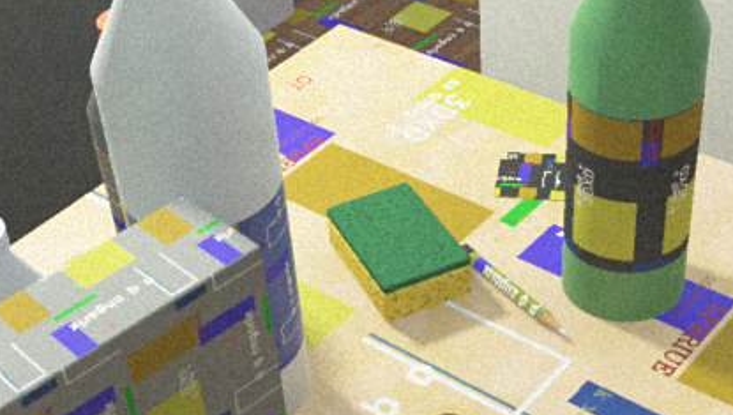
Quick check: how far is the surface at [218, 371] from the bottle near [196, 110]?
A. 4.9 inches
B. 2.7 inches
A.
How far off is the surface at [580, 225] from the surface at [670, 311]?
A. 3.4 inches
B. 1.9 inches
A.
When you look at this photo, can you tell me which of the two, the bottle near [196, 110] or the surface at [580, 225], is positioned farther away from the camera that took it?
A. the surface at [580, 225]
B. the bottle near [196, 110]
A.
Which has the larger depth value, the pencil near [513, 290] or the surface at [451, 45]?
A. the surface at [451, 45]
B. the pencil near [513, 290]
A.
